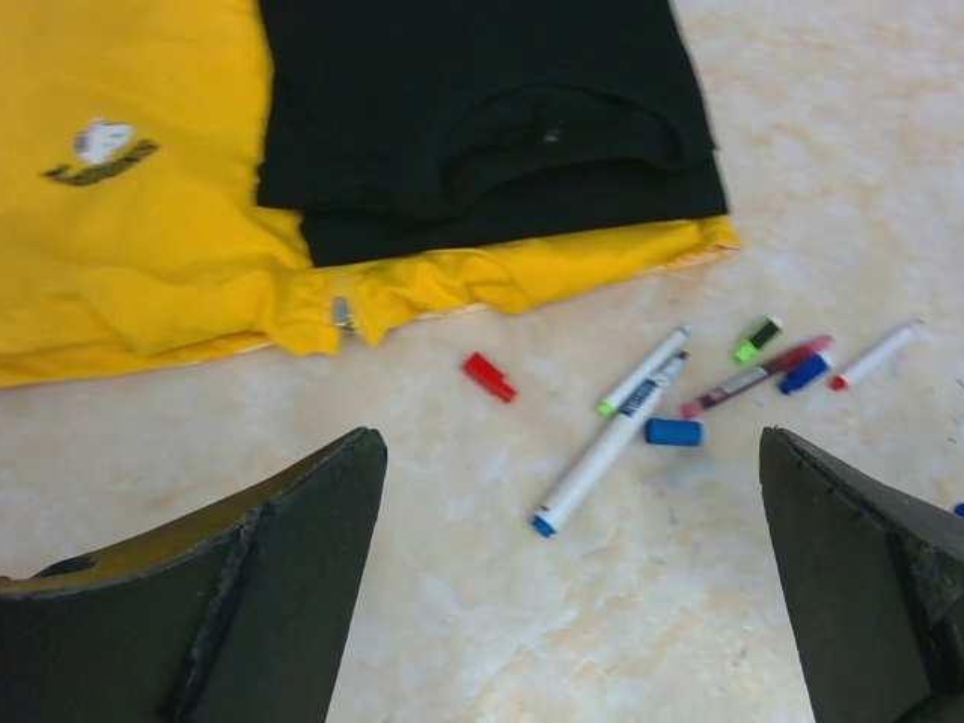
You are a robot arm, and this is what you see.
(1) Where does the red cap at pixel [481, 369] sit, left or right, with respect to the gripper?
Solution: left
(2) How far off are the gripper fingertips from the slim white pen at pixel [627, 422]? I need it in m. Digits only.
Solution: 0.224
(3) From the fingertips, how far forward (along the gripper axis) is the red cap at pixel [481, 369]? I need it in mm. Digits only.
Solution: 151
